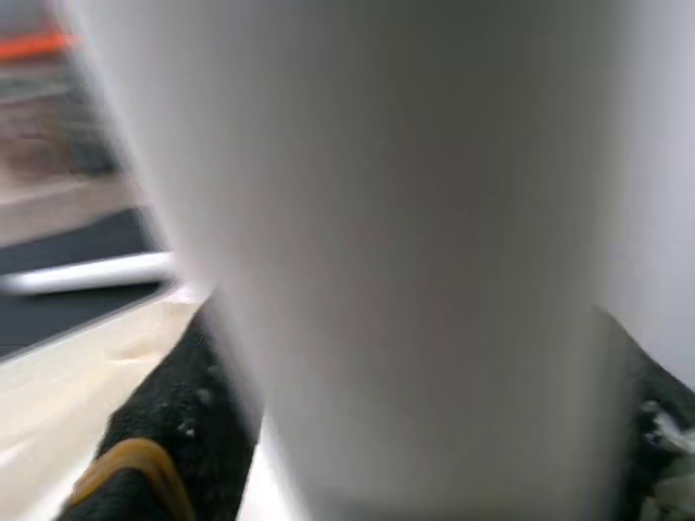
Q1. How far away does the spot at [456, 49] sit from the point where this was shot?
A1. 6.6cm

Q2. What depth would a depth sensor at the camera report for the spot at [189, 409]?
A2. 6.3cm

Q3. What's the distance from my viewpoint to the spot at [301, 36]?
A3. 6.6cm

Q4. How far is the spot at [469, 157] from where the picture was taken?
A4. 7.2cm

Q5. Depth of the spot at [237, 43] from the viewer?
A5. 7.1cm

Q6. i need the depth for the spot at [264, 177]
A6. 7.6cm

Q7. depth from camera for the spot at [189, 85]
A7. 8.0cm

